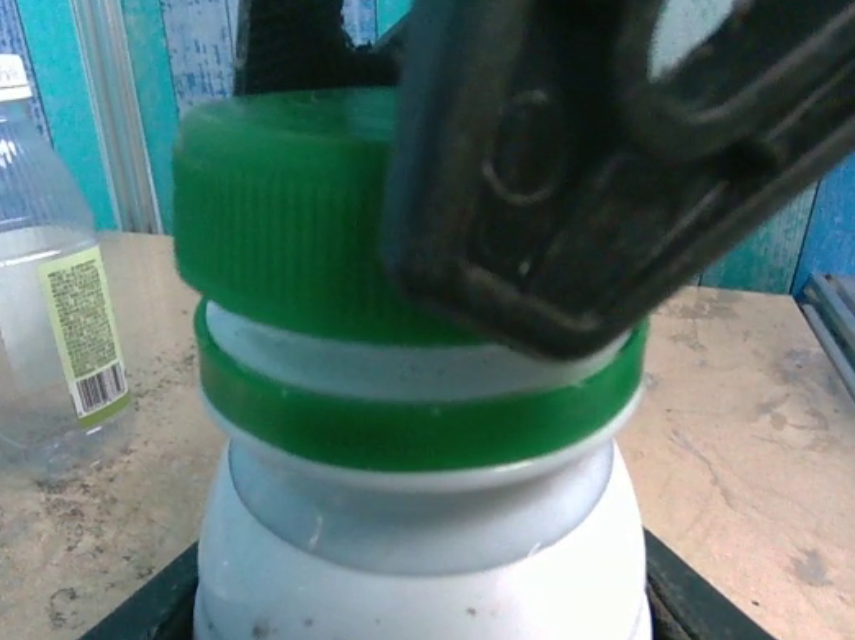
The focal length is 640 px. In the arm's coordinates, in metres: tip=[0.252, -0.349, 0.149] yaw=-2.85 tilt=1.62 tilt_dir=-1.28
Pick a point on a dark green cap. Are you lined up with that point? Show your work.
Dark green cap: pixel (292, 202)
Spot straight below the gripper: below the image
Offset right in the image ~ -0.007 m
Offset up in the image ~ -0.031 m, ignoring height (the point only appears above the landing spot because of the viewpoint)
Image right, in the arm's axes = (cos(yaw), sin(yaw)) = (cos(-2.85), sin(-2.85)) = (-0.958, -0.287)
Image up, in the arm's axes = (-sin(yaw), cos(yaw)) = (0.287, -0.958)
Move = offset right * image right + offset up * image up = -0.007 * (-0.958, -0.287) + (-0.031) * (0.287, -0.958) = (-0.002, 0.032) m
Target = tip + move = (0.252, -0.349) + (-0.002, 0.032) = (0.250, -0.317) m
Length of the move = sqrt((-0.002)**2 + 0.032**2) = 0.032 m
Lined up (within 0.02 m)? 0.032 >= 0.02, so no
